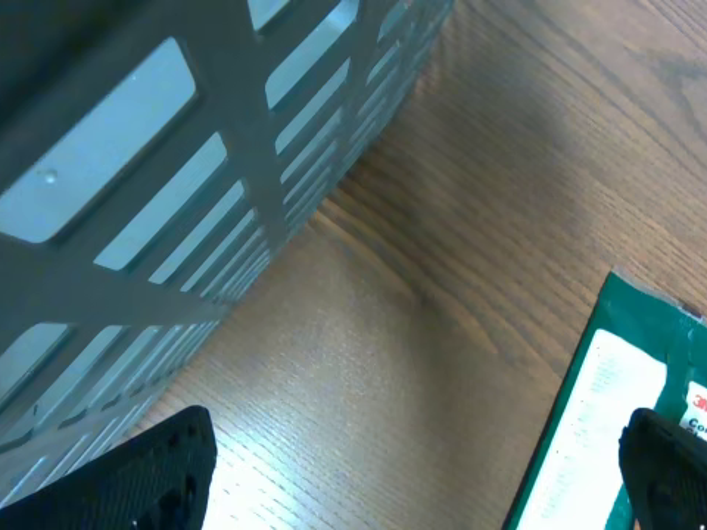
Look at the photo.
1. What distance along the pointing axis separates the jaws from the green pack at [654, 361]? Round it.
18 cm
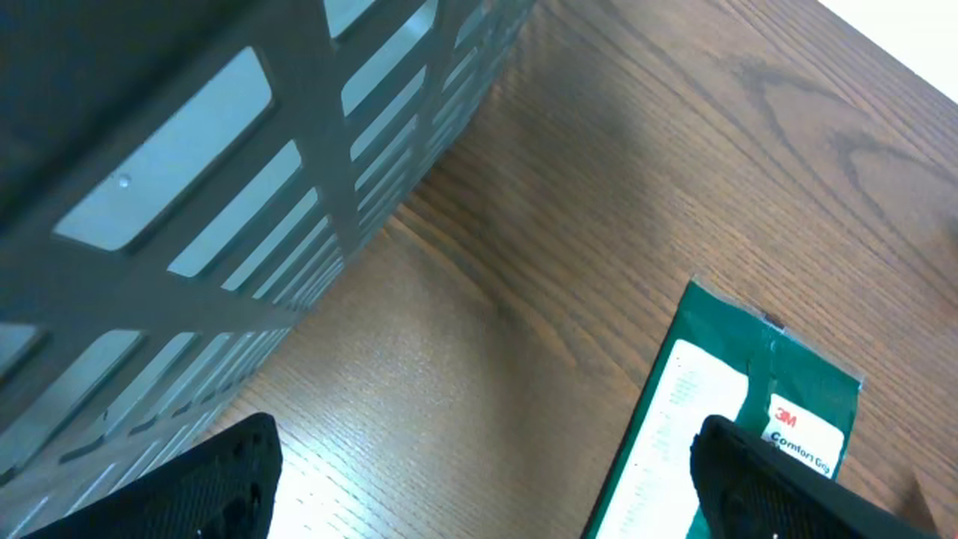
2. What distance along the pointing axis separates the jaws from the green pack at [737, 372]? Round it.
17 cm
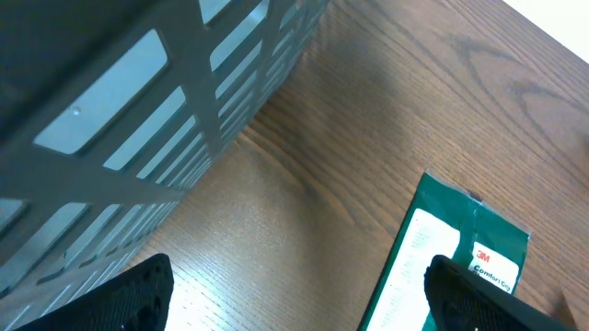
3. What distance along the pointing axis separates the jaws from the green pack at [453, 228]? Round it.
17 cm
